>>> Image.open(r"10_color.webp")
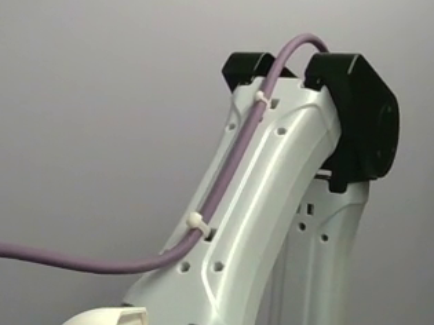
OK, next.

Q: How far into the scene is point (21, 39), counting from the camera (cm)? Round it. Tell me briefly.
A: Approximately 76 cm.
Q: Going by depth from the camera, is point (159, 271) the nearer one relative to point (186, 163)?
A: yes
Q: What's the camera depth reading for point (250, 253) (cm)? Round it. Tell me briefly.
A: Roughly 32 cm.
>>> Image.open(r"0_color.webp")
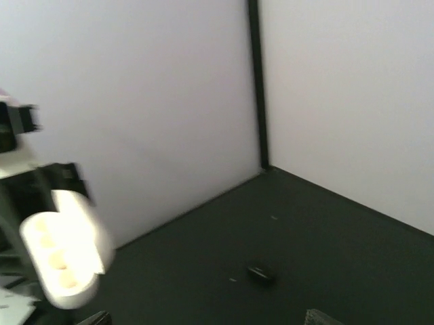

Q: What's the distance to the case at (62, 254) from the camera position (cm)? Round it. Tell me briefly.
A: Close to 16 cm.
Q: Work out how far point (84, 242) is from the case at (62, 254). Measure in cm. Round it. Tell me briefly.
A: Somewhere around 2 cm.
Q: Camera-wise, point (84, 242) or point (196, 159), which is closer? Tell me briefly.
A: Point (84, 242), it seems.
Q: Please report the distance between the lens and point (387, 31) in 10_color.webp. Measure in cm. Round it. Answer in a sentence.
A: The camera is 75 cm from point (387, 31) in 10_color.webp.
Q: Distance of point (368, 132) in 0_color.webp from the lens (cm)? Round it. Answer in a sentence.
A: The depth is 71 cm.
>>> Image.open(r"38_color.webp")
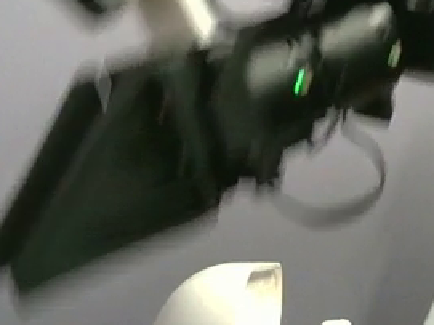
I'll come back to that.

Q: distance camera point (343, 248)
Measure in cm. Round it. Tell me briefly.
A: Looks like 78 cm.
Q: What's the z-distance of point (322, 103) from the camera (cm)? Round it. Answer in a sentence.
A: Point (322, 103) sits about 30 cm away.
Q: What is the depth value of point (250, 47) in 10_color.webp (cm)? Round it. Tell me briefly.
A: 76 cm or so.
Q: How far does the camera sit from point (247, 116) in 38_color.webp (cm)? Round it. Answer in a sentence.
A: I'd estimate 27 cm.
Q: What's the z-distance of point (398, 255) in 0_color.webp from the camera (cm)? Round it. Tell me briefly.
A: About 64 cm.
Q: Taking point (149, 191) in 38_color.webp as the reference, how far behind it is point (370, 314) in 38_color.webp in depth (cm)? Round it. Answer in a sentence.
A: Point (370, 314) in 38_color.webp is 52 cm farther back.
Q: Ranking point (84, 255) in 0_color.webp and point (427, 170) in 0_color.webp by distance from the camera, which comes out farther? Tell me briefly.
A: Point (427, 170) in 0_color.webp.
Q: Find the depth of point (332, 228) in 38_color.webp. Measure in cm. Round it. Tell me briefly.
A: Maybe 78 cm.
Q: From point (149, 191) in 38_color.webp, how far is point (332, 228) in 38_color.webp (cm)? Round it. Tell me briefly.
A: 54 cm
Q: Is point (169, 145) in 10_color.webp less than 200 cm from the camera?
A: yes
